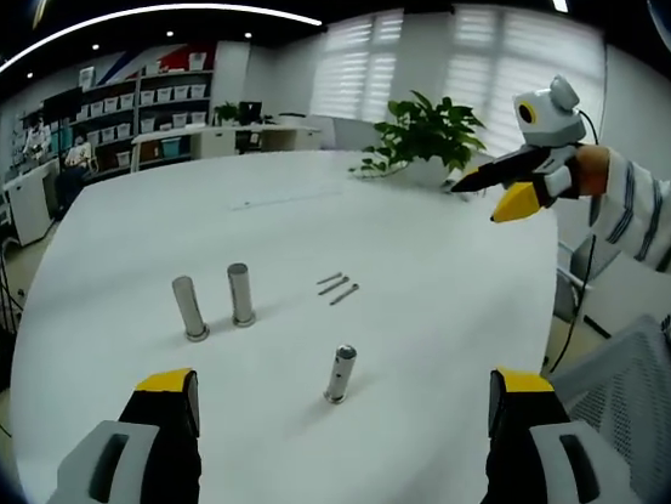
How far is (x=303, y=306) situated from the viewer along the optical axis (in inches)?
11.18

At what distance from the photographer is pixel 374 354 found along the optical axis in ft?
0.78

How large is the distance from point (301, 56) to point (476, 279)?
5.02 m

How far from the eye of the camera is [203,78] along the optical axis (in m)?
3.58

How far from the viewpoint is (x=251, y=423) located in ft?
0.52

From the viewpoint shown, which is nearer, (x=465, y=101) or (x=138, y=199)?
(x=138, y=199)

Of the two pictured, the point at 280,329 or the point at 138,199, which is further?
the point at 138,199

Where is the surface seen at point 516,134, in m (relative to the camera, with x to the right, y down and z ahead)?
(1.636, -1.096, 1.742)

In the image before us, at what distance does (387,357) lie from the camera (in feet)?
0.77

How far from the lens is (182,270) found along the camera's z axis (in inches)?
12.01

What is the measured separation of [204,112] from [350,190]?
15.772 ft

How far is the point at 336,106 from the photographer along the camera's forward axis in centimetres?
339.2

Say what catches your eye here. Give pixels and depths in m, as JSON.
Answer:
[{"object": "potted plant", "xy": [426, 136], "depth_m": 0.797}]

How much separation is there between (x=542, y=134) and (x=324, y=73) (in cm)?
424.1

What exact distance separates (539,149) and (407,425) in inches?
12.41

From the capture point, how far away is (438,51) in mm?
2018

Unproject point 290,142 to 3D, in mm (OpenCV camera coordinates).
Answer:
(-572, -1394, 3048)

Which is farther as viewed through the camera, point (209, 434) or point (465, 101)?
point (465, 101)
